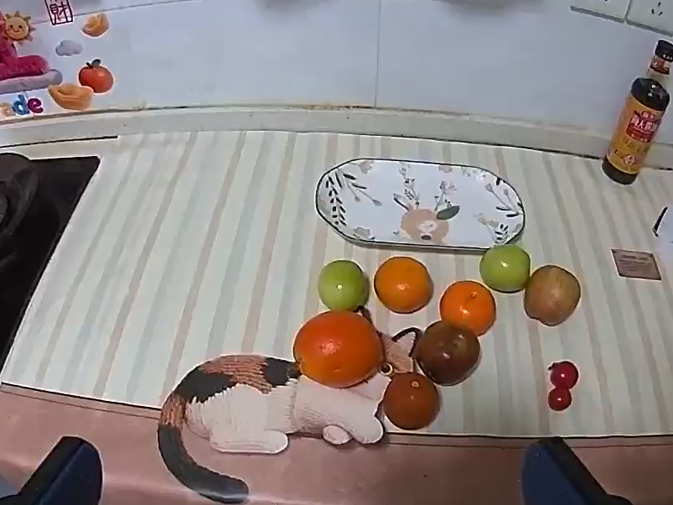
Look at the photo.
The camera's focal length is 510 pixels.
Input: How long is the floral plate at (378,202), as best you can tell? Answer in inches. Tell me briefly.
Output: 10.6 inches.
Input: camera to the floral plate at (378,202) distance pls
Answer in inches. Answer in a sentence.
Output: That's 25.8 inches.
